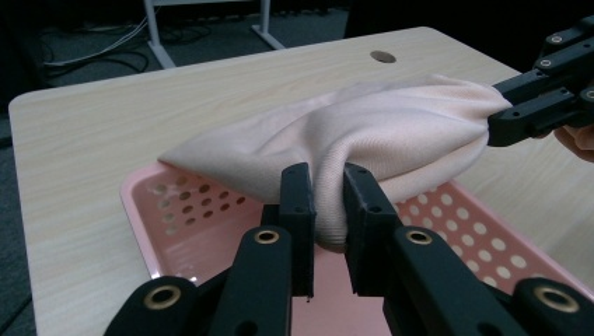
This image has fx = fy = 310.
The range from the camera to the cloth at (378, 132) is 4.3in.
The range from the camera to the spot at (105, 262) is 9.3in.
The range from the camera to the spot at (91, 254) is 9.4in.
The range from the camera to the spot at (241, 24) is 92.3in.
